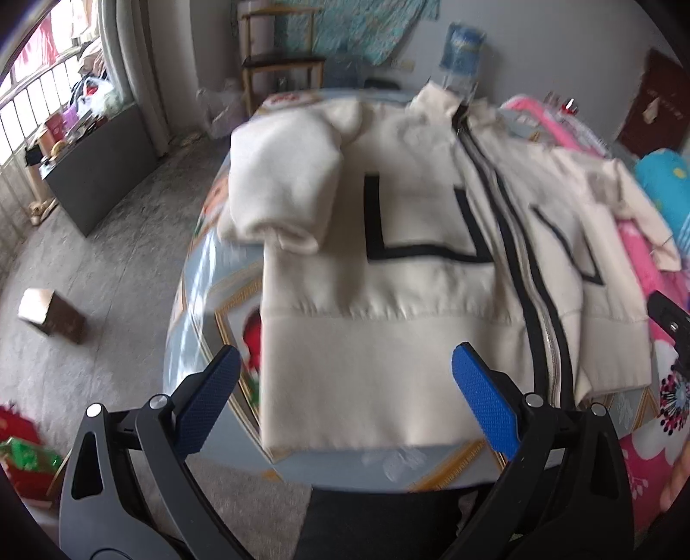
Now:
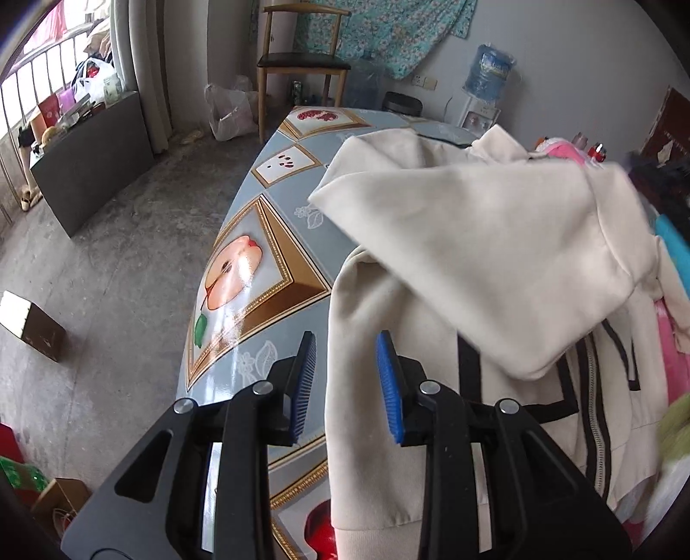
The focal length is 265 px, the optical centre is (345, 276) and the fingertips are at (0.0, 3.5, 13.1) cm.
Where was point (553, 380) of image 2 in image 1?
[462, 235]
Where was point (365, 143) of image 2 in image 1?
[310, 113]
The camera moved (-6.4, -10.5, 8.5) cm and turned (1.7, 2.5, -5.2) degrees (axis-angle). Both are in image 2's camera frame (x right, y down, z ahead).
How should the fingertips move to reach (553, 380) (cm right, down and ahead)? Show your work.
Same point in image 1: (462, 235)
Lens distortion: too large to triangulate
Depth ≈ 15.1 cm
Right of the camera ≈ 16.7 cm
Down from the camera ≈ 8.4 cm
Offset = (right, down, depth) - fingertips = (16.7, 8.4, 15.1) - (0.0, 3.5, 13.1) = (16.7, 4.9, 2.0) cm
Between the fingers? no
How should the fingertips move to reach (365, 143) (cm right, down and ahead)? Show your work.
Same point in image 1: (310, 113)
Lens distortion: too large to triangulate
Depth ≈ 27.0 cm
Right of the camera ≈ 2.2 cm
Down from the camera ≈ -14.8 cm
Offset = (right, down, depth) - fingertips = (2.2, -14.8, 27.0) - (0.0, 3.5, 13.1) = (2.2, -18.3, 13.9) cm
Between the fingers? no
